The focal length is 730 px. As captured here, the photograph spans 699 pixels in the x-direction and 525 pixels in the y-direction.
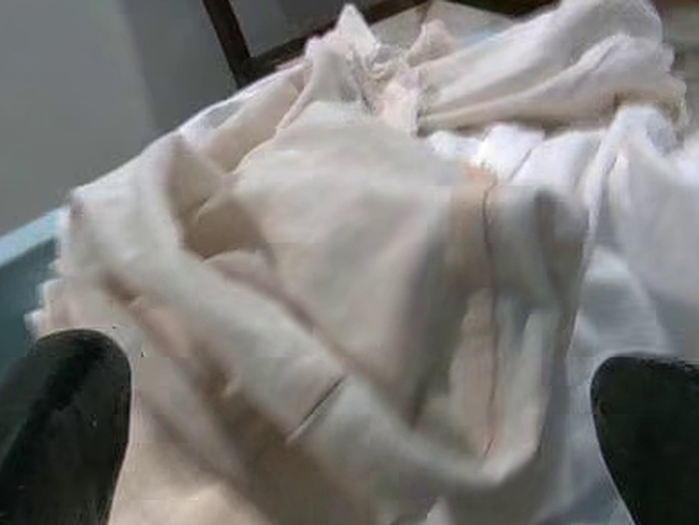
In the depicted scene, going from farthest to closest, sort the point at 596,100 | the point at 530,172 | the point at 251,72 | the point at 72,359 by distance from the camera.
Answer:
the point at 251,72
the point at 596,100
the point at 530,172
the point at 72,359

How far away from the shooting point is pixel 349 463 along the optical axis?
0.435 ft

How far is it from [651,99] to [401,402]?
0.151 m

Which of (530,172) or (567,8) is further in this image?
(567,8)

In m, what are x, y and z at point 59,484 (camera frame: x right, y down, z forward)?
(-0.031, 0.023, 0.073)

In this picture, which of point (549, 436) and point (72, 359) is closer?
point (72, 359)

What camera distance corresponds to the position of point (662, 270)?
0.167 meters

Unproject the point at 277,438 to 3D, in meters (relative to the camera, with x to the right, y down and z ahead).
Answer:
(-0.014, 0.035, 0.139)

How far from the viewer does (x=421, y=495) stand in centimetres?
13.4

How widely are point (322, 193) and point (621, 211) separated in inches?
2.81

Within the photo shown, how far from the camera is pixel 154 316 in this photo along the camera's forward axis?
15.3cm

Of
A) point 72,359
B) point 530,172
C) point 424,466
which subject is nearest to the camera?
point 72,359

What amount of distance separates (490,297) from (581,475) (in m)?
0.044

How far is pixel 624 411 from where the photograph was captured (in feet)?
0.313

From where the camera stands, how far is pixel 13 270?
0.335 meters

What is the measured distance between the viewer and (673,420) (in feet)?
0.274

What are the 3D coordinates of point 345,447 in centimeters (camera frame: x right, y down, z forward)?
(-0.1, 3.5, 13.3)

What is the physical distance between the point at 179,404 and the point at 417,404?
4.7cm

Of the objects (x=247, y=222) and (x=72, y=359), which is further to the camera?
(x=247, y=222)

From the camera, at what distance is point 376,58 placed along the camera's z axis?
10.79 inches

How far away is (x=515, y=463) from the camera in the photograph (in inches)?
5.47

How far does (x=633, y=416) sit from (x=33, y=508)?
0.073m

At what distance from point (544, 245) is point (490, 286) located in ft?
0.042
